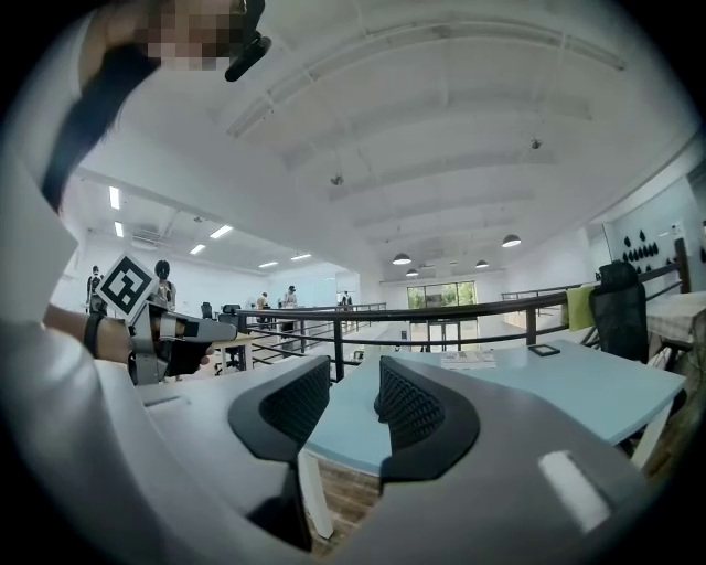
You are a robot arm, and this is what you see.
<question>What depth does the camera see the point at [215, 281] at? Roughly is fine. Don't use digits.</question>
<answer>five hundred twenty-nine centimetres</answer>
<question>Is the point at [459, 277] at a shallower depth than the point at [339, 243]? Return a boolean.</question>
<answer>false</answer>
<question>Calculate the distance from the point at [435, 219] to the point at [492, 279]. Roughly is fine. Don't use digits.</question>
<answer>three hundred thirty-six centimetres</answer>
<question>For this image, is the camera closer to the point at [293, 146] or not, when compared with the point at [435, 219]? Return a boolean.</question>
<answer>true</answer>
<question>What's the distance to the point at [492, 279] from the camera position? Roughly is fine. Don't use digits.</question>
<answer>five hundred ten centimetres</answer>
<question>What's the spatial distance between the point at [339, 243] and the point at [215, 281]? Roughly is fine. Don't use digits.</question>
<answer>five hundred thirteen centimetres</answer>
